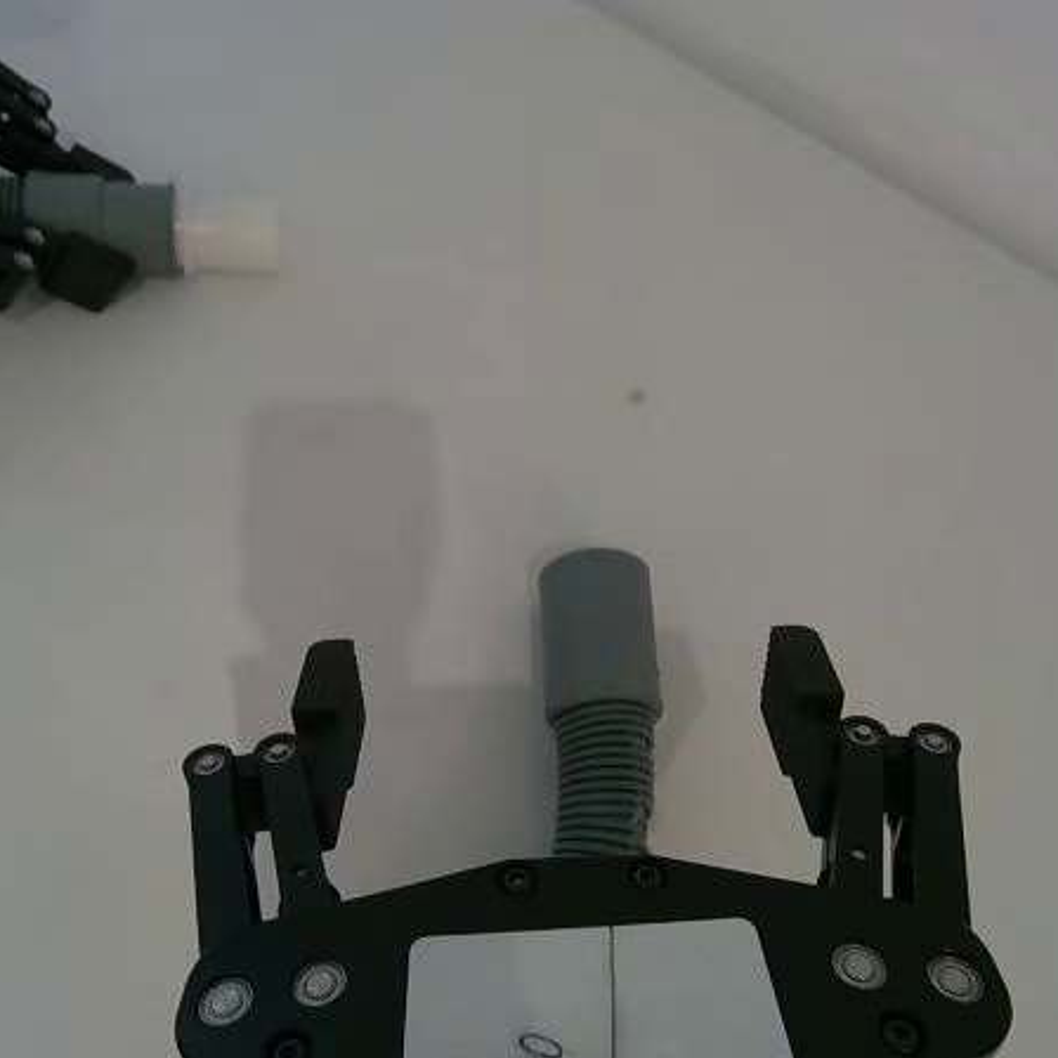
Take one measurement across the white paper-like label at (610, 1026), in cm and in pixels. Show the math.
True size: about 4.1 cm
Opposite edges: (407, 1026), (782, 1026)
Size in pixels = 782 - 407 = 375 px
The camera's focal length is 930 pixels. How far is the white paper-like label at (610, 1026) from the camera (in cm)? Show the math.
Distance = focal length * true size / size in pixels = 930 * 4.1 / 375 = 10.2 cm
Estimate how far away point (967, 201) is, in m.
0.389
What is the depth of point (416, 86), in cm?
36.5
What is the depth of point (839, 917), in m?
0.113
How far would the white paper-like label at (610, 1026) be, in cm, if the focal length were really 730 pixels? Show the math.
Distance = focal length * true size / size in pixels = 730 * 4.1 / 375 = 8.0 cm
